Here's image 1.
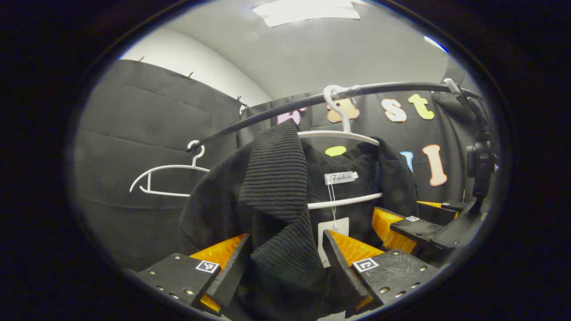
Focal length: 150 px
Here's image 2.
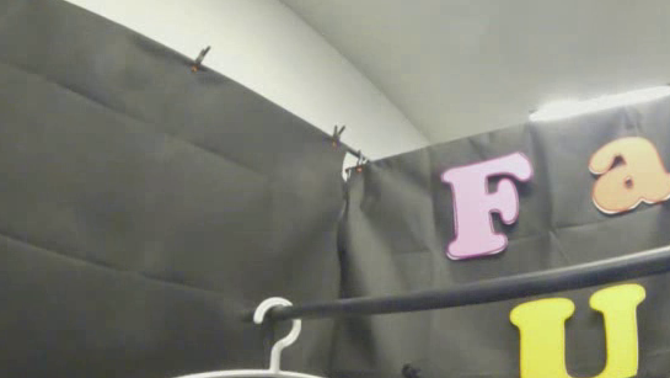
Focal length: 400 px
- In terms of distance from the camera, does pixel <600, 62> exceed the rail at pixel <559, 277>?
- yep
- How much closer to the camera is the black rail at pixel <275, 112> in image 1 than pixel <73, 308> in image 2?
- 39.5 cm
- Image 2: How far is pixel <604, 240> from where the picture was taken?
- 80.8 cm
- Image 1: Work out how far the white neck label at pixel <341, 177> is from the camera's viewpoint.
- 18.9 cm
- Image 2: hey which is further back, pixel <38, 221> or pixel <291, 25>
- pixel <291, 25>
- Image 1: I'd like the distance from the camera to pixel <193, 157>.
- 41.6 cm
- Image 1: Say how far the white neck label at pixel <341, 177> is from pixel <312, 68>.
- 254.3 cm
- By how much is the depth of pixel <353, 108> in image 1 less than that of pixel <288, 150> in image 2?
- 48.1 cm
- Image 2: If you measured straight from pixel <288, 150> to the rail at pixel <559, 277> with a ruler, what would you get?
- 118.9 cm
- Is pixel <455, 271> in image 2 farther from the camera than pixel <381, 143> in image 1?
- yep
